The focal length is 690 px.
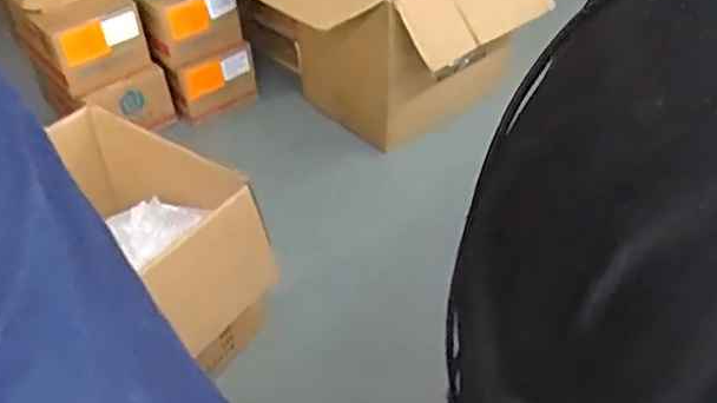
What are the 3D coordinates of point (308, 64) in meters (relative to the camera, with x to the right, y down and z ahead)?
(-0.122, -0.338, 1.679)

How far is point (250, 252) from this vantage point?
1108mm

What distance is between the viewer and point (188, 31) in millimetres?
1544

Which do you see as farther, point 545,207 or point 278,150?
point 278,150

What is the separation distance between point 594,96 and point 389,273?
4.688 feet

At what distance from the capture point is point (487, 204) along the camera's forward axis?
0.382 meters

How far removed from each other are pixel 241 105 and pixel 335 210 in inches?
14.40

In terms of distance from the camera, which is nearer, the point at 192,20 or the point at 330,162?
the point at 192,20

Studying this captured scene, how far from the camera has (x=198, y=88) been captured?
1613mm

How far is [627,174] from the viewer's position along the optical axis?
0.340 metres

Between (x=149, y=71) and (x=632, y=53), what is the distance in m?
1.546

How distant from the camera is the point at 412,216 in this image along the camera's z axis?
66.45 inches

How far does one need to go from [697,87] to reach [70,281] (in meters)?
0.258

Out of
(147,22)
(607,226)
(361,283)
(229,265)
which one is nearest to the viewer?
(607,226)

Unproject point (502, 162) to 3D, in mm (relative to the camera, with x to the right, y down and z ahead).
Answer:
(78, -22, 371)

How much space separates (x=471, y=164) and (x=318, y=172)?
15.68 inches

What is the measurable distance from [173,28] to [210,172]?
0.562 m

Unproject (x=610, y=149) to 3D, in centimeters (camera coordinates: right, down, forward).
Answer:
(12.6, -2.6, 34.0)

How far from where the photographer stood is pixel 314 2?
141.5 centimetres

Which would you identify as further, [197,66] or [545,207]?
[197,66]

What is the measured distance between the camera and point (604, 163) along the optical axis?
34.2 centimetres

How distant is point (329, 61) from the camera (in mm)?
1600

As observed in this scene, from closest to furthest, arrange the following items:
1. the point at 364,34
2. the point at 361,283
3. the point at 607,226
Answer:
the point at 607,226
the point at 364,34
the point at 361,283
